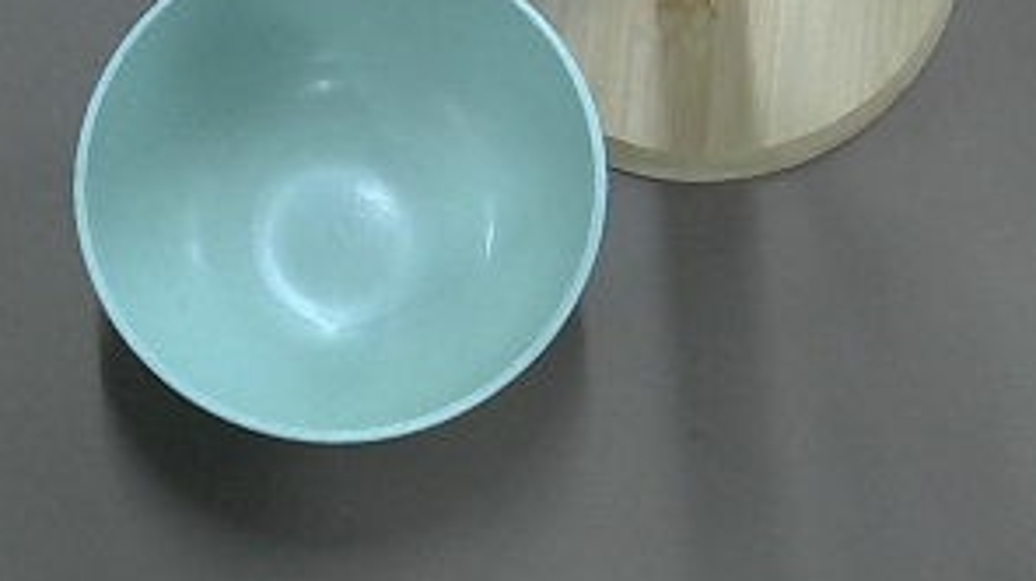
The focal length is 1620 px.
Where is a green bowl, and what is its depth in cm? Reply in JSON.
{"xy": [341, 190], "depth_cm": 45.4}
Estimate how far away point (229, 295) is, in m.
0.444
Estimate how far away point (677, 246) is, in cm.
45.7
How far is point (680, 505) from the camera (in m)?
0.442
